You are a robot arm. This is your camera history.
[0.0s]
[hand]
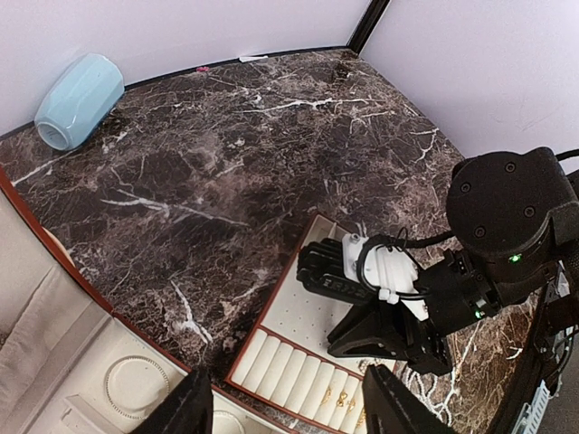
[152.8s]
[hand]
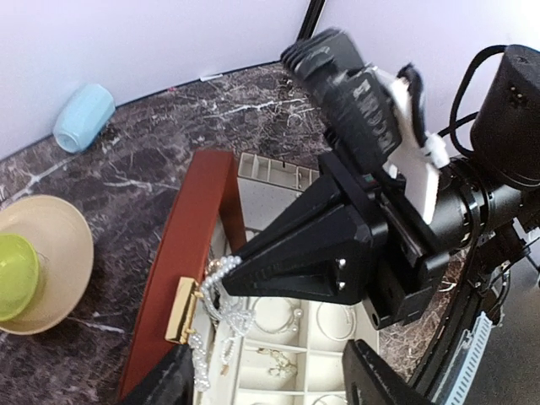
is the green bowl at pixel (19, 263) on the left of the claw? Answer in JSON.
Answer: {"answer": true}
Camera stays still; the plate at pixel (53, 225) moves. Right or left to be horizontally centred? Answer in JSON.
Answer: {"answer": "right"}
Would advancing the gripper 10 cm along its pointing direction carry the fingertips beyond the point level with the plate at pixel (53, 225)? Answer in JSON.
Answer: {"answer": false}
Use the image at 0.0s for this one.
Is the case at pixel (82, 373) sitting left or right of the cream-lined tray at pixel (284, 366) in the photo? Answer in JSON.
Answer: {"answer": "left"}
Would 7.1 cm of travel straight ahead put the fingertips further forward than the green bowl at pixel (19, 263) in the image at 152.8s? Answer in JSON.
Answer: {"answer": false}
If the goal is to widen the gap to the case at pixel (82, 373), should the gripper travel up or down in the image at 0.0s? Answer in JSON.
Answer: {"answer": "up"}
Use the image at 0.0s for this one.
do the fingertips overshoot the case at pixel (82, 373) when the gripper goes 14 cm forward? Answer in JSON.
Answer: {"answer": true}
